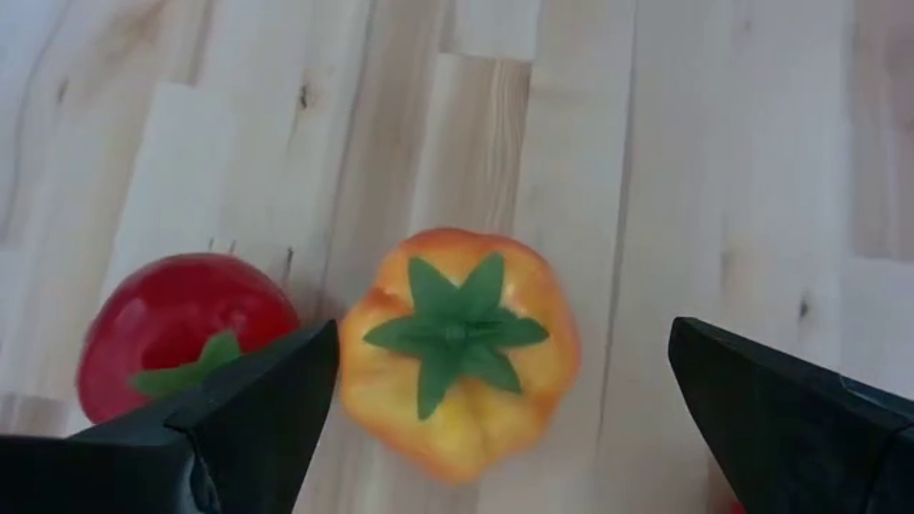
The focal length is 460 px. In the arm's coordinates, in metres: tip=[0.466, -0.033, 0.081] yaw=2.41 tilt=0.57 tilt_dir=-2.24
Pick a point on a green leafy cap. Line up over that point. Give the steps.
Green leafy cap: at (459, 329)
Spot straight below the gripper: (501, 345)
Gap right in the picture ≈ -0.012 m
Gap up in the picture ≈ 0.004 m
Picture right, in the arm's axes = (cos(yaw), sin(yaw)) = (cos(2.41), sin(2.41)) = (-0.744, 0.668)
Picture up, in the arm's axes = (-sin(yaw), cos(yaw)) = (-0.668, -0.744)
Move = gap right × picture right + gap up × picture up = -0.012 × (-0.744, 0.668) + 0.004 × (-0.668, -0.744) = (0.006, -0.011) m
Goal = tip + move = (0.466, -0.033) + (0.006, -0.011) = (0.472, -0.044) m
Distance to move = √(0.006² + (-0.011)²) = 0.013 m
Lined up before moving (within 0.02 m)? 0.013 < 0.02, so yes
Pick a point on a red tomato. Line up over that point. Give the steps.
Red tomato: at (197, 294)
Spot straight below the gripper: (501, 345)
Gap right in the picture ≈ -0.091 m
Gap up in the picture ≈ 0.015 m
Picture right, in the arm's axes = (cos(yaw), sin(yaw)) = (cos(2.41), sin(2.41)) = (-0.744, 0.668)
Picture up, in the arm's axes = (-sin(yaw), cos(yaw)) = (-0.668, -0.744)
Move = gap right × picture right + gap up × picture up = -0.091 × (-0.744, 0.668) + 0.015 × (-0.668, -0.744) = (0.058, -0.072) m
Goal = tip + move = (0.466, -0.033) + (0.058, -0.072) = (0.524, -0.105) m
Distance to move = √(0.058² + (-0.072)²) = 0.092 m
Lined up before moving (within 0.02 m)? 0.092 ≥ 0.02, so no
